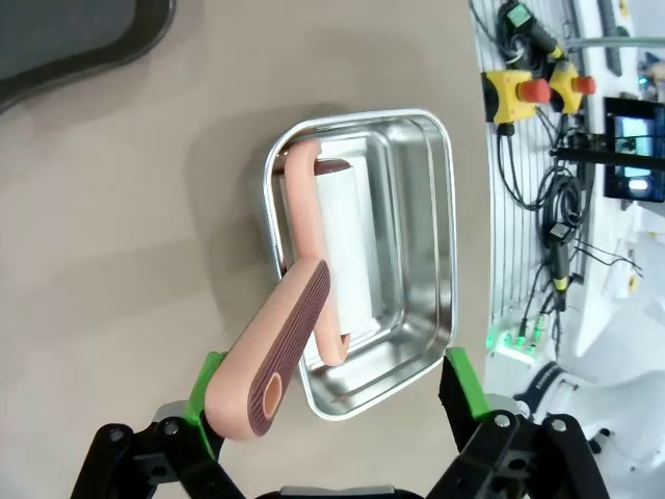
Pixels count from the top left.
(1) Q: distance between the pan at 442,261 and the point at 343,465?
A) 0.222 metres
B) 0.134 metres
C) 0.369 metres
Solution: A
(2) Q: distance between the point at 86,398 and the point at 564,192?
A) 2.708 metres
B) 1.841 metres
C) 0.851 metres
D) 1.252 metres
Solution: C
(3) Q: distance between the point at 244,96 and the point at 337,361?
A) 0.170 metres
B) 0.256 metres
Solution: A
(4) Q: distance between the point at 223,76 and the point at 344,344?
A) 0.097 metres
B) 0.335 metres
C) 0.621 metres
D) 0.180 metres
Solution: D
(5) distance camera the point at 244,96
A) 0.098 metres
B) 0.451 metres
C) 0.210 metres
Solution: C
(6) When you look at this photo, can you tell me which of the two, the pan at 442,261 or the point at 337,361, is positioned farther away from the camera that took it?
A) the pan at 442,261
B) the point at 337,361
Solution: A
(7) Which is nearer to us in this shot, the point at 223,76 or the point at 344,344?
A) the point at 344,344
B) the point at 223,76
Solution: B
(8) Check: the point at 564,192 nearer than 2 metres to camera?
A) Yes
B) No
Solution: A
